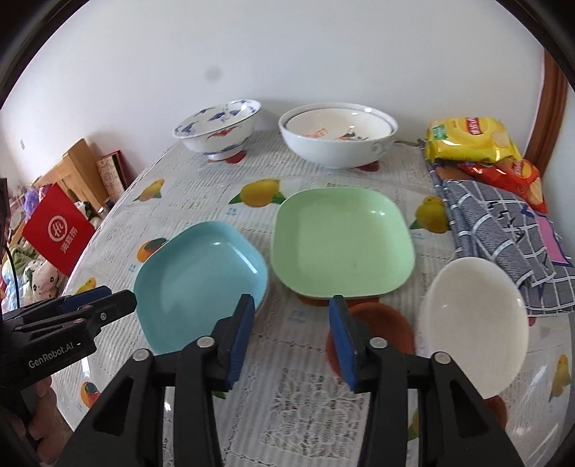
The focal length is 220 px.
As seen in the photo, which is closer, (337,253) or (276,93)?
(337,253)

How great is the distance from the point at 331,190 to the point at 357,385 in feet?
0.769

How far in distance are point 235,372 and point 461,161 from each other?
44.5 cm

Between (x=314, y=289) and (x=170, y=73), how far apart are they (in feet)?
1.985

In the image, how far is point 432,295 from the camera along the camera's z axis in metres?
0.137

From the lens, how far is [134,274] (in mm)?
253

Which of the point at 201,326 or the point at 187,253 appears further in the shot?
the point at 187,253

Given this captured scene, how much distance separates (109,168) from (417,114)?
97.4 cm

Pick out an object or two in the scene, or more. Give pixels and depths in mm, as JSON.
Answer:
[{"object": "white bowl", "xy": [474, 316], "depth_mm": 157}, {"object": "green plate", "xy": [341, 244], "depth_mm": 247}]

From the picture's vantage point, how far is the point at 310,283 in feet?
0.724

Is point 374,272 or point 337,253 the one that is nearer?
point 374,272

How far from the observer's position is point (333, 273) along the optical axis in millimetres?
226

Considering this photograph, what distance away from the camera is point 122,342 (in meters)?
0.191

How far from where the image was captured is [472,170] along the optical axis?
0.283 meters

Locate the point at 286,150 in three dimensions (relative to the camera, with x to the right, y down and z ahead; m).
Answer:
(-0.011, -0.180, 0.394)

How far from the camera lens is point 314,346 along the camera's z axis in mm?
183

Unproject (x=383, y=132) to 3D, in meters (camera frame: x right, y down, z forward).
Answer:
(0.156, -0.192, 0.319)

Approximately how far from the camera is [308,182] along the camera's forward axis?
1.021 ft
